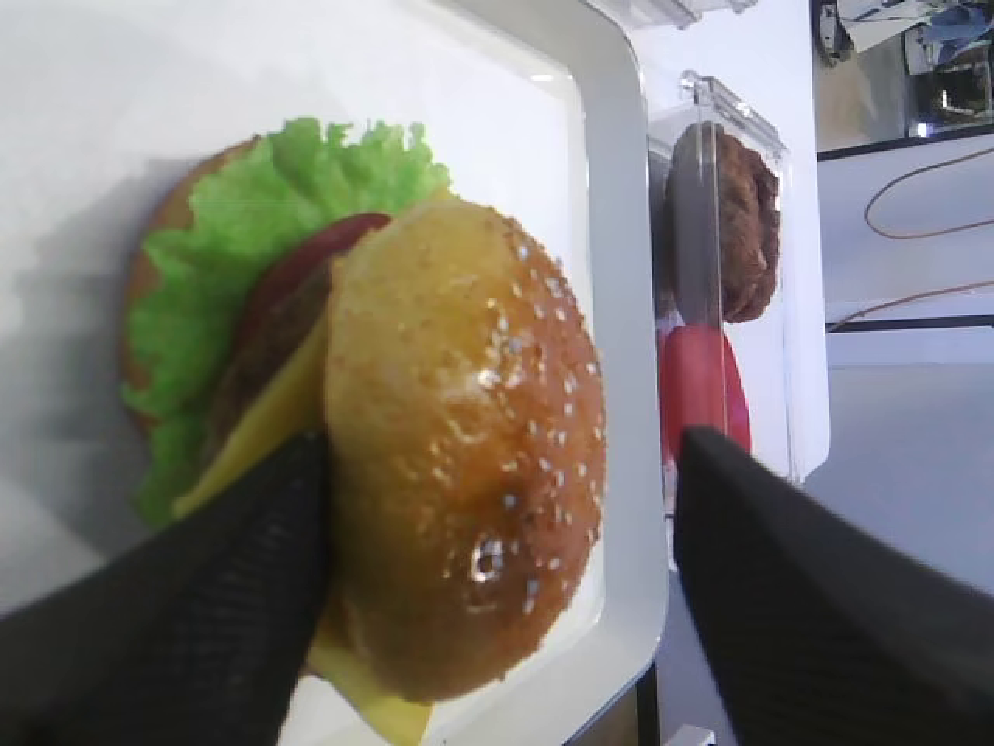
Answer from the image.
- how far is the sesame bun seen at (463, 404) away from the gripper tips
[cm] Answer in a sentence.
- The sesame bun seen at (463, 404) lies roughly 2.7cm from the fingertips.
